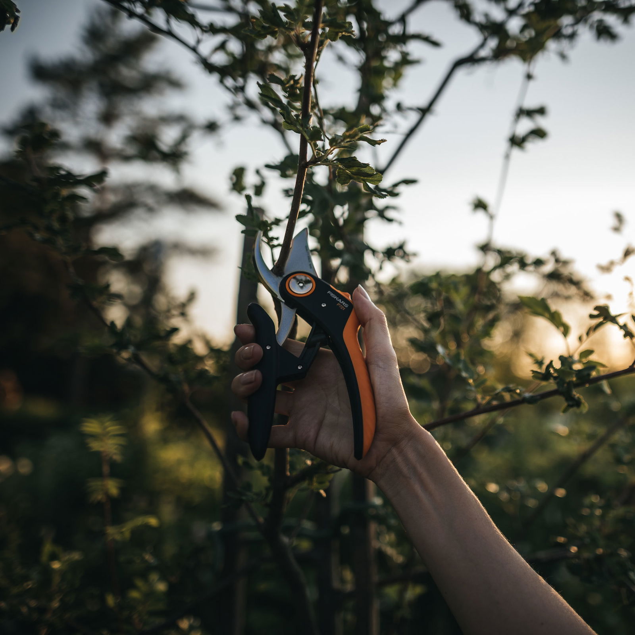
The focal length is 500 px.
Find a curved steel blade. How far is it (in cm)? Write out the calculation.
Location: (275, 290)
Edge pixels: (256, 235), (287, 336)
Apparent span = √((287 − 256)² + (336 − 235)²) = 106 px
Actual span ≈ 9.1 cm
Depth = focal length × actual span ÷ apparent span = 500 × 9.1 ÷ 106 = 42.9 cm
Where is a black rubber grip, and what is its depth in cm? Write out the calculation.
Location: (268, 384)
Edge pixels: (258, 460), (265, 310)
Apparent span = √((265 − 258)² + (460 − 310)²) = 150 px
Actual span ≈ 12.6 cm
Depth = focal length × actual span ÷ apparent span = 500 × 12.6 ÷ 150 = 42.0 cm
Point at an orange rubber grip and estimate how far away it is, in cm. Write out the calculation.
Location: (361, 377)
Edge pixels: (346, 293), (365, 455)
Apparent span = √((365 − 346)² + (455 − 293)²) = 163 px
Actual span ≈ 13.6 cm
Depth = focal length × actual span ÷ apparent span = 500 × 13.6 ÷ 163 = 41.7 cm
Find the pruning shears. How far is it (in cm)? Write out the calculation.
Location: (323, 332)
Edge pixels: (297, 235), (355, 458)
Apparent span = √((355 − 297)² + (458 − 235)²) = 230 px
Actual span ≈ 20.0 cm
Depth = focal length × actual span ÷ apparent span = 500 × 20.0 ÷ 230 = 43.5 cm
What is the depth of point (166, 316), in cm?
58.1
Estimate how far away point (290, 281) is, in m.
0.437
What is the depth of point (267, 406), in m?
0.412
